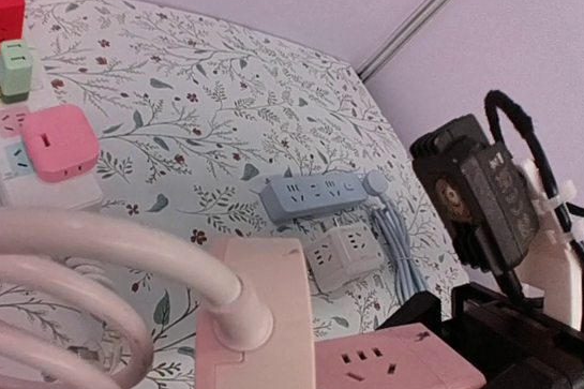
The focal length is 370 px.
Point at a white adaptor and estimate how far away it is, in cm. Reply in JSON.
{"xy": [347, 253], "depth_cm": 37.2}
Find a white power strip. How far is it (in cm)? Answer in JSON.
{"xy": [18, 184], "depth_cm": 24.4}
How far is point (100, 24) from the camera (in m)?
0.428
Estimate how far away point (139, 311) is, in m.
0.284
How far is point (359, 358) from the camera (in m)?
0.123
